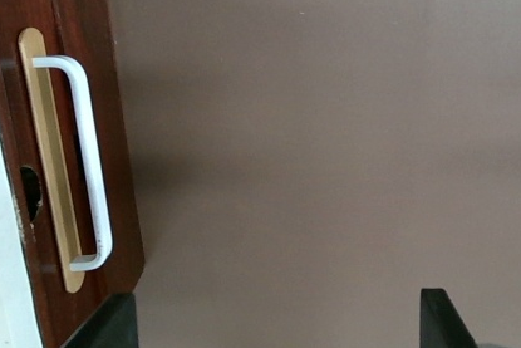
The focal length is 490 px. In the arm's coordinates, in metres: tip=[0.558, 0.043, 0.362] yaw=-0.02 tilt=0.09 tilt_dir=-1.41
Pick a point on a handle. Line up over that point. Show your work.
Handle: pixel (88, 163)
Where the gripper would land: (291, 83)
Error right in the picture ≈ -0.156 m
Error up in the picture ≈ -0.034 m
Picture right, in the arm's axes = (cos(yaw), sin(yaw)) = (cos(-0.02), sin(-0.02)) = (1.000, -0.020)
Picture up, in the arm's axes = (-sin(yaw), cos(yaw)) = (0.020, 1.000)
Move = error right × picture right + error up × picture up = -0.156 × (1.000, -0.020) + (-0.034) × (0.020, 1.000) = (-0.157, -0.031) m
New position = tip + move = (0.558, 0.043) + (-0.157, -0.031) = (0.401, 0.012) m
Distance to move = √((-0.157)² + (-0.031)²) = 0.160 m
Lined up already (within 0.02 m)? 0.160 ≥ 0.02, so no
